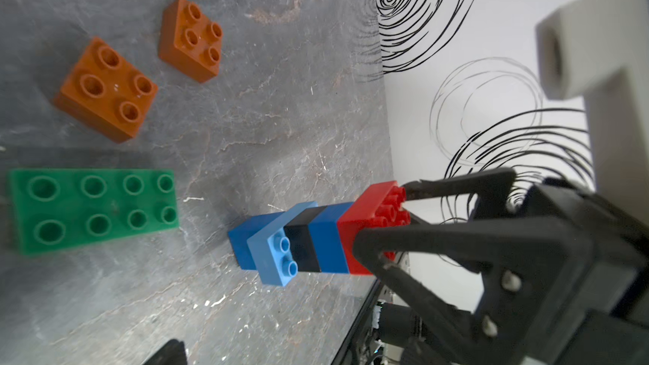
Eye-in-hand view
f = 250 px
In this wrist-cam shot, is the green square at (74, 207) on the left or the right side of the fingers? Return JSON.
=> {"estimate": "left"}
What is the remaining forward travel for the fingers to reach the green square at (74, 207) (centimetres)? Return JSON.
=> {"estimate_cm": 3.3}
